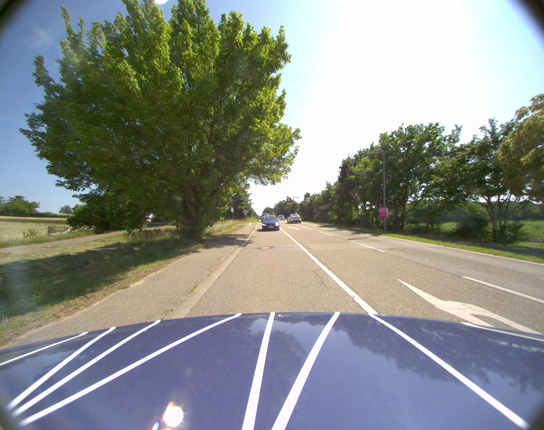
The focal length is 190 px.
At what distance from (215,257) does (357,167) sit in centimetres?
2080

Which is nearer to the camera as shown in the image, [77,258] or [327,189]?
[77,258]

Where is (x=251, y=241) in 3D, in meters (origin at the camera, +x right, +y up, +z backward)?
(-1.40, -1.59, -12.53)

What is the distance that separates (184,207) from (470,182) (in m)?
19.0

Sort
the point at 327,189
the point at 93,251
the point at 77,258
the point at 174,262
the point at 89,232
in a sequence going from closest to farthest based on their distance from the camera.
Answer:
the point at 174,262 < the point at 77,258 < the point at 93,251 < the point at 89,232 < the point at 327,189

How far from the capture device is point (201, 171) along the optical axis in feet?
34.7

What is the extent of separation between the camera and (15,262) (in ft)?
43.1

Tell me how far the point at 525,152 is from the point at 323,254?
11249 mm

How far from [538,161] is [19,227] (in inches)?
3843

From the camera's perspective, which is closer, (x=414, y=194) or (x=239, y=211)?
(x=414, y=194)

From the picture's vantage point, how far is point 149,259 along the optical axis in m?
8.16

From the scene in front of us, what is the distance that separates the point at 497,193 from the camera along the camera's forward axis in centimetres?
1059

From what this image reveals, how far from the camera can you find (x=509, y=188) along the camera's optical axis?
9811 millimetres

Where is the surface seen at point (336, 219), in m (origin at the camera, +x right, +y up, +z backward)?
(11.92, -0.45, -35.83)

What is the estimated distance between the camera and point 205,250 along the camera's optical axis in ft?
29.9

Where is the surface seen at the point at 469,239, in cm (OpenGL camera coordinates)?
(1355, -156, -1317)

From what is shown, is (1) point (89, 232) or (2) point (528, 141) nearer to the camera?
(2) point (528, 141)

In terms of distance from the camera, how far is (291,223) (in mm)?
33161

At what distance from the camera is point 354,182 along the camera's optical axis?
2208cm

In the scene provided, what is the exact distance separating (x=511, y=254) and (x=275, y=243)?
10924 millimetres

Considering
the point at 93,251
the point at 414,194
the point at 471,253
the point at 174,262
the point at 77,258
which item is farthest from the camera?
the point at 414,194

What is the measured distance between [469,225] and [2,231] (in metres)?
83.6

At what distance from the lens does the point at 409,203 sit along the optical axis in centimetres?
2365
